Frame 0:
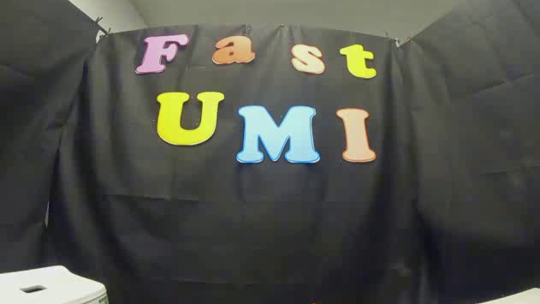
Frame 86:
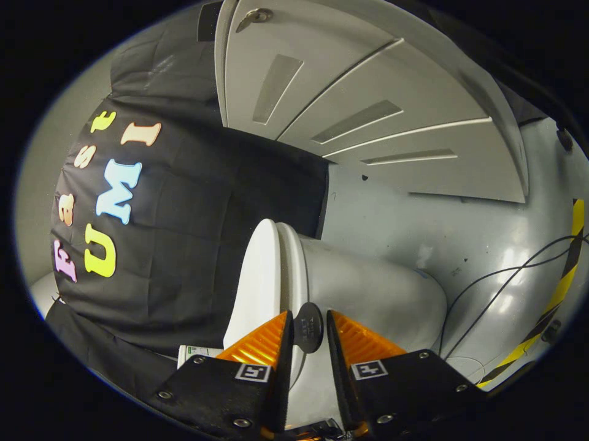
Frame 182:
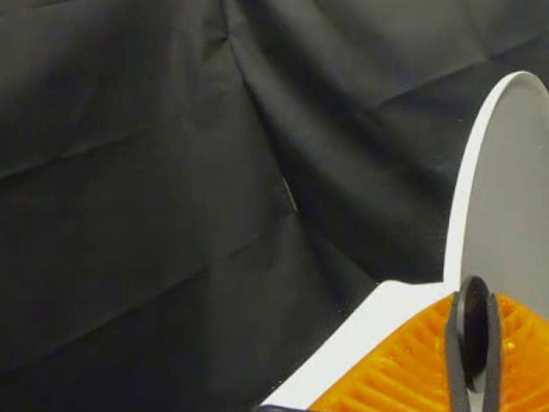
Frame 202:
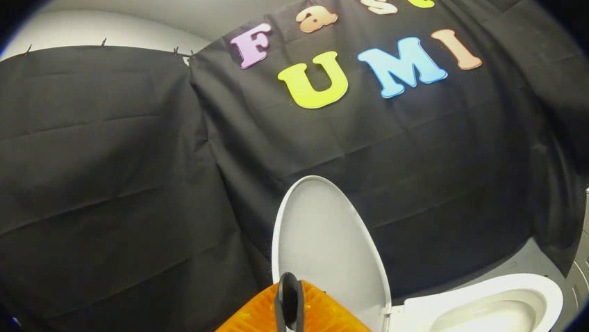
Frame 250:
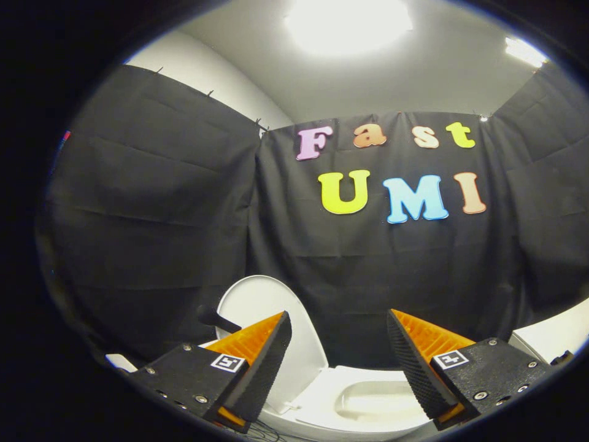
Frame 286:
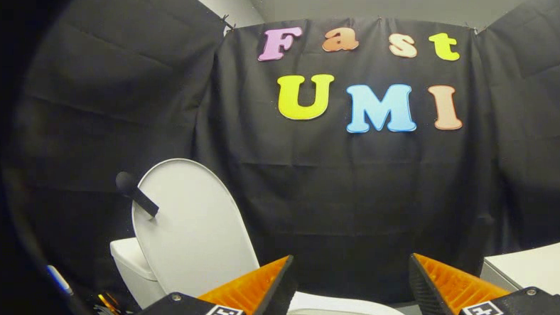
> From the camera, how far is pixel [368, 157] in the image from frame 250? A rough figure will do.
The camera sees pixel [368, 157] in the image from frame 250 at a depth of 1.2 meters.
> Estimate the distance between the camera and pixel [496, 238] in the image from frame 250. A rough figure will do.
As far as I can tell, pixel [496, 238] in the image from frame 250 is 0.7 meters from the camera.
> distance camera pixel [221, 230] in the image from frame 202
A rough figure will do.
The estimated depth of pixel [221, 230] in the image from frame 202 from the camera is 1.0 meters.
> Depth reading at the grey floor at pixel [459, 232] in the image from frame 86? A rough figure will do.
From the lens, the grey floor at pixel [459, 232] in the image from frame 86 is about 0.4 meters away.
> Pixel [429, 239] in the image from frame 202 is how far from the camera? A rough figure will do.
Pixel [429, 239] in the image from frame 202 is at a depth of 0.9 meters.
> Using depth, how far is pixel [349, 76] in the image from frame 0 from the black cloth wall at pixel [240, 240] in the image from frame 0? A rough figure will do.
Taking depth into account, pixel [349, 76] in the image from frame 0 and the black cloth wall at pixel [240, 240] in the image from frame 0 are 1.1 meters apart.
